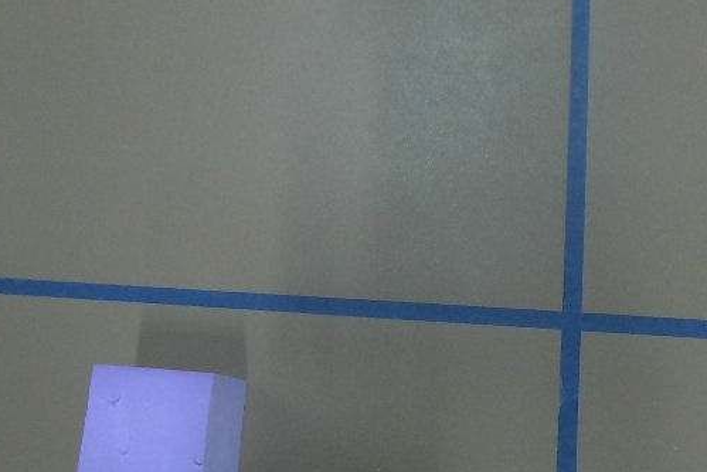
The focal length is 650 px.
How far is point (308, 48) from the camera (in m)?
0.399
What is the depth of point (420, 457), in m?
0.350
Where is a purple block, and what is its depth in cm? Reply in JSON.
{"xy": [162, 438], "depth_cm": 30.9}
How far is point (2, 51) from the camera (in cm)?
42.6
